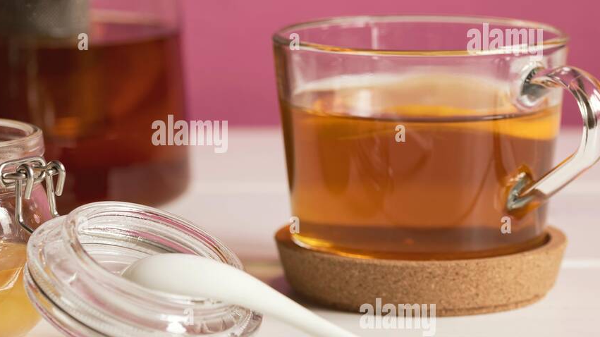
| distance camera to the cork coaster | 58.0 cm. |
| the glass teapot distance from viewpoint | 70.0 cm. |
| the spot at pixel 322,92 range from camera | 59.2 cm. |
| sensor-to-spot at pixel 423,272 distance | 57.9 cm. |
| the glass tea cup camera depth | 57.6 cm. |
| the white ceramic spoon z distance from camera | 52.5 cm. |
